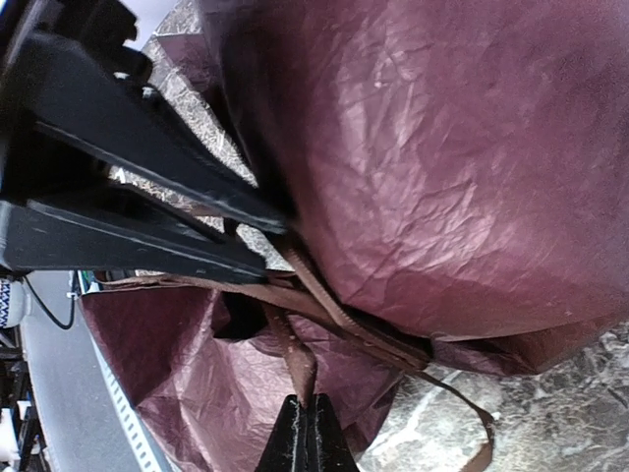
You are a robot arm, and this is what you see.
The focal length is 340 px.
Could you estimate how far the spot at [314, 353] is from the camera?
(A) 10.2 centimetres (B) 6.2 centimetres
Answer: A
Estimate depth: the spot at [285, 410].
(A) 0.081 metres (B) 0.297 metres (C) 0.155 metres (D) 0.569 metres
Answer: A
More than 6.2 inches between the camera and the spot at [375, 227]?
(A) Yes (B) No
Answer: B
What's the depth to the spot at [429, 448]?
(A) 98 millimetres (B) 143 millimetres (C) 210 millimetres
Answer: B
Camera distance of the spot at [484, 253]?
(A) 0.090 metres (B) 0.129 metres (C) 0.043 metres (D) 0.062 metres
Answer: D
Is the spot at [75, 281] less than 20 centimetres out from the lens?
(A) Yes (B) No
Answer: B
